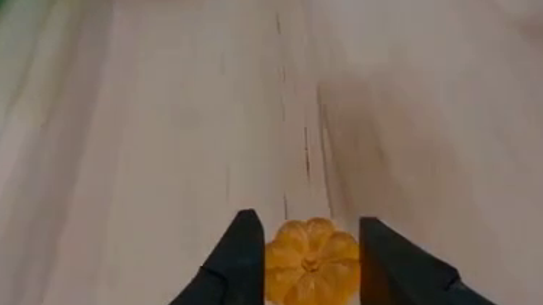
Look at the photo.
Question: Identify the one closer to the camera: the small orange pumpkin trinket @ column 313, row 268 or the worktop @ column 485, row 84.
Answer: the small orange pumpkin trinket

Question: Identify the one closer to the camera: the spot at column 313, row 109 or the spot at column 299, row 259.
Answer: the spot at column 299, row 259

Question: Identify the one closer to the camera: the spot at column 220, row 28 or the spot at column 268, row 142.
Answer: the spot at column 268, row 142

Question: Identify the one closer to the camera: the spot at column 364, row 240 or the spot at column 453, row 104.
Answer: the spot at column 364, row 240

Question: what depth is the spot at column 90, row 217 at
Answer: roughly 19 cm

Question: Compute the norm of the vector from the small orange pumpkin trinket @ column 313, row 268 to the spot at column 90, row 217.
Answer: roughly 12 cm

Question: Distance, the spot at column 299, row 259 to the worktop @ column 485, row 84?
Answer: roughly 13 cm

